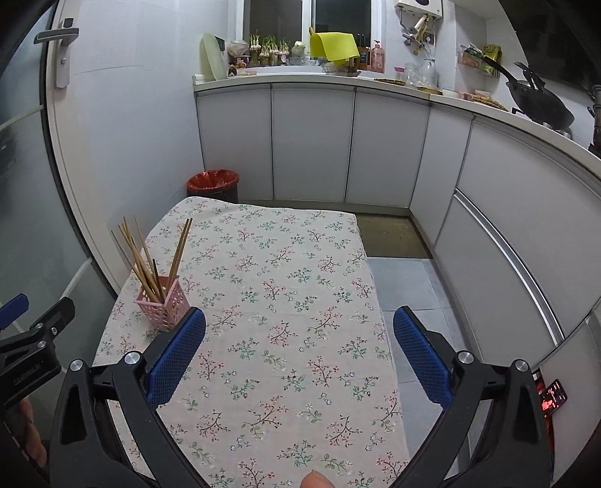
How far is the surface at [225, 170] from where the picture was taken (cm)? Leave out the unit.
110.8

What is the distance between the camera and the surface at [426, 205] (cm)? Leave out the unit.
105.5

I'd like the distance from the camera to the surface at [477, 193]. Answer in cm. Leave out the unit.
62.6

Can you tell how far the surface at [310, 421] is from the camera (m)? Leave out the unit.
0.276

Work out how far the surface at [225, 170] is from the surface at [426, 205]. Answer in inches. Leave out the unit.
41.3

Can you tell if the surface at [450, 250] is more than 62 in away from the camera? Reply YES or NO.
NO

